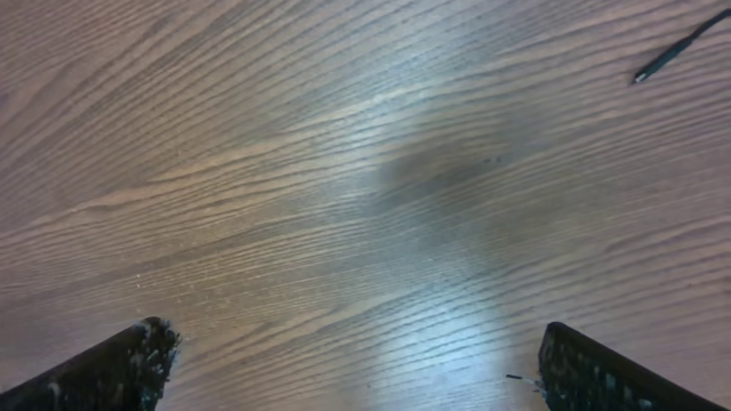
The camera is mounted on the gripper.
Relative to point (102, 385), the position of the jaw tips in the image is higher.
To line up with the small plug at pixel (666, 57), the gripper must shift right.
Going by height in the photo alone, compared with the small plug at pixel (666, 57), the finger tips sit lower.
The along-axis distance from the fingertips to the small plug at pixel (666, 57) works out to 20.0 centimetres.
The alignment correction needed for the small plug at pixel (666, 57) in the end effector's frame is 20.7 centimetres right and 5.8 centimetres up.
